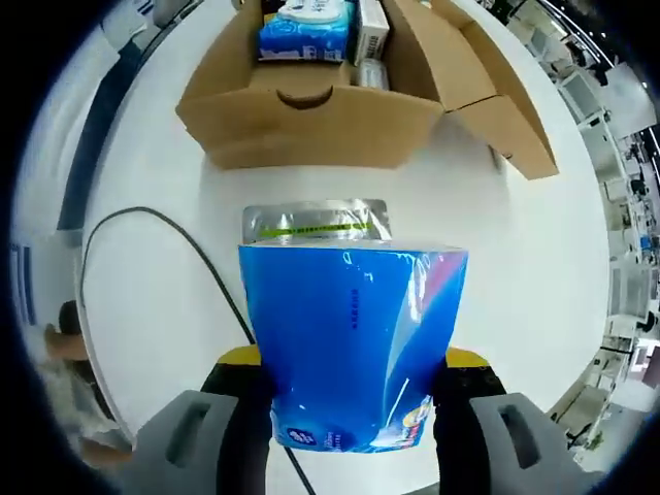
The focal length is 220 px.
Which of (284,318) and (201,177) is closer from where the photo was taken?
(284,318)

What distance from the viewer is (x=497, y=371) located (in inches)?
7.02

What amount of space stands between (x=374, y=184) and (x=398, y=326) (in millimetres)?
132

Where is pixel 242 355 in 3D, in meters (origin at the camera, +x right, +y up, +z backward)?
(-0.046, -0.047, -0.084)

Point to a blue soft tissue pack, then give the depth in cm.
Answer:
(350, 345), 6.8 cm

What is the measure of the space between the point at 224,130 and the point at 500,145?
175 millimetres

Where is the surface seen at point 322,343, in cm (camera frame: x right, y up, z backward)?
(-0.8, -3.1, -6.9)

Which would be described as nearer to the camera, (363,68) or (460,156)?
(363,68)

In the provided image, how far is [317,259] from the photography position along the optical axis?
66 mm

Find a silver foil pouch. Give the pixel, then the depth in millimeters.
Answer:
(316,221), 159 millimeters

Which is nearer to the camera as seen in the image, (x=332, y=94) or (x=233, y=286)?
(x=332, y=94)

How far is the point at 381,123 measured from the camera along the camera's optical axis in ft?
0.347

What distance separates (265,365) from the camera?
0.075 m

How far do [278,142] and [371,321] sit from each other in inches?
4.68

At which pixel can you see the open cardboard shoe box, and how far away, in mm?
(309,119), 101 mm

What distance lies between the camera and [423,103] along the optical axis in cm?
8.6

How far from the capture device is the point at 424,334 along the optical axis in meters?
0.072

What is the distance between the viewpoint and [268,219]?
15.3 centimetres

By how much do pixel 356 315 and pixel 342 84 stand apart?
22.8 centimetres

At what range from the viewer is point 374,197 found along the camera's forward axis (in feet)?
0.563

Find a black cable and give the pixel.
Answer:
(193,243)
